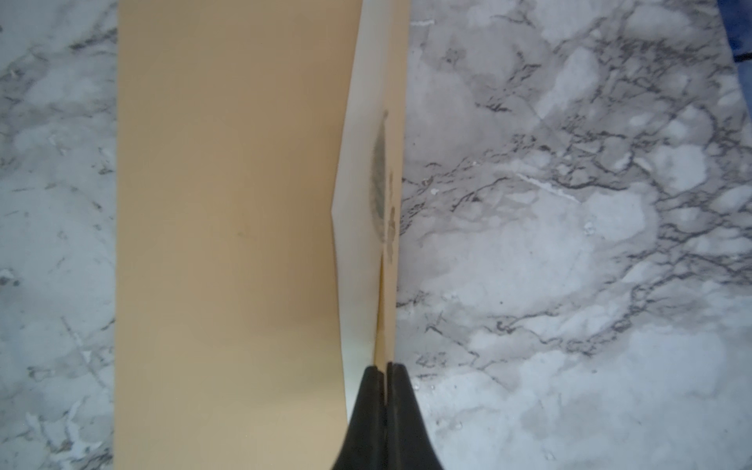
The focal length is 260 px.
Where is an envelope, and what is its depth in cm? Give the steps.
Pixel: (262, 90)
Edge pixels: (117, 233), (398, 236)
Size in the image = sqrt((398 - 117)^2 + (236 - 233)^2) = 281 px
Actual size: about 11.4 cm
Distance = focal length * actual size / size in the image = 260 * 11.4 / 281 = 10.5 cm
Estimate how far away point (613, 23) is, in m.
0.129
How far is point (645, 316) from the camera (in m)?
0.134
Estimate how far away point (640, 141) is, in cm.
13.1
